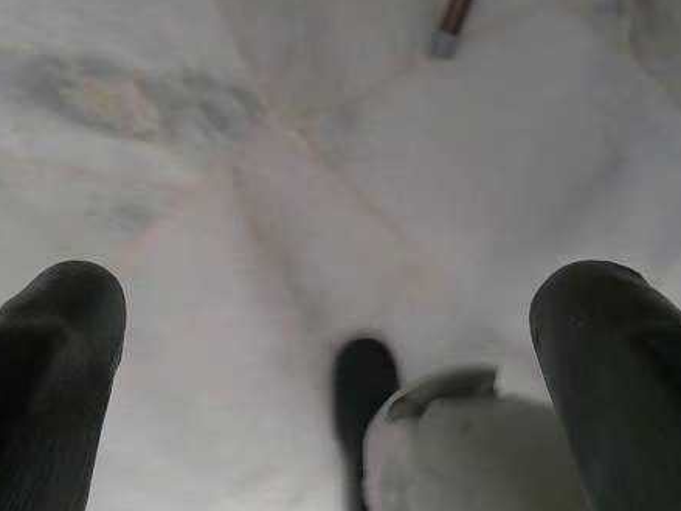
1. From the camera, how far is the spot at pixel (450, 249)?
0.62m
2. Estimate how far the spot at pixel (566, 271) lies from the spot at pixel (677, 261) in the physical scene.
0.60m
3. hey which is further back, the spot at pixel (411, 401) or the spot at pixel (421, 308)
The spot at pixel (421, 308)
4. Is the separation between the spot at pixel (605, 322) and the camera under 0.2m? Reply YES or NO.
YES
